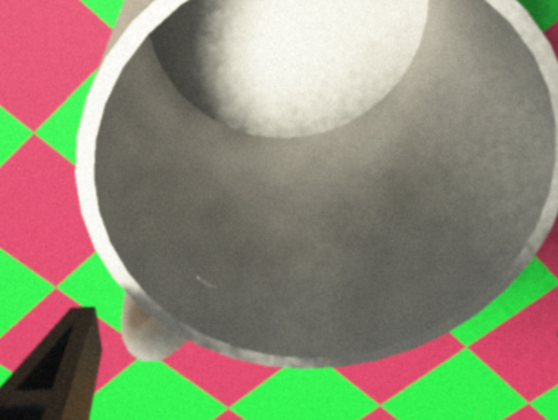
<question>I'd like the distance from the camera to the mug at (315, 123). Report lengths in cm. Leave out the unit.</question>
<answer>24.4</answer>
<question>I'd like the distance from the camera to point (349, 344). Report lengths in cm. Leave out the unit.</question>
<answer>16.4</answer>
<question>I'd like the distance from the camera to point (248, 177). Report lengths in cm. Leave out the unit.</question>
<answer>22.0</answer>
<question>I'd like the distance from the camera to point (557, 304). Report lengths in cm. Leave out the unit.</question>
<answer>29.5</answer>
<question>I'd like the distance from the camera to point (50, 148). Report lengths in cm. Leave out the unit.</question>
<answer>24.7</answer>
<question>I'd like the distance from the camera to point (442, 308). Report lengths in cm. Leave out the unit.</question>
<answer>16.0</answer>
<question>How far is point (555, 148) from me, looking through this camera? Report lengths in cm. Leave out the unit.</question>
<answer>13.8</answer>
